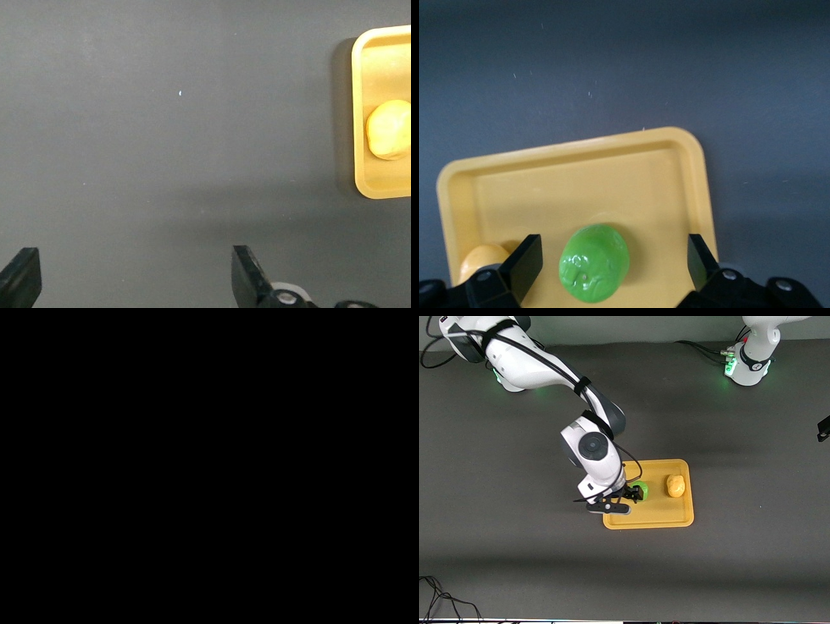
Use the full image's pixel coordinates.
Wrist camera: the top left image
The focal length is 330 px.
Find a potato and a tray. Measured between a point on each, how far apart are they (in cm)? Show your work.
Potato: pixel (391, 129), depth ≈ 47.9 cm
Tray: pixel (392, 183), depth ≈ 52.9 cm
Offset in the image plane ≈ 9.4 cm
Depth offset = 52.9 - 47.9 = 5.0 cm
Straight-line distance = √(offset in the image plane² + depth offset²) = √(9.4² + 5.0²) = 10.6 cm
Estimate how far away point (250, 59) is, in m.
0.520
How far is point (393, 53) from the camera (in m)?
0.514
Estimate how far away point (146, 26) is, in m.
0.516
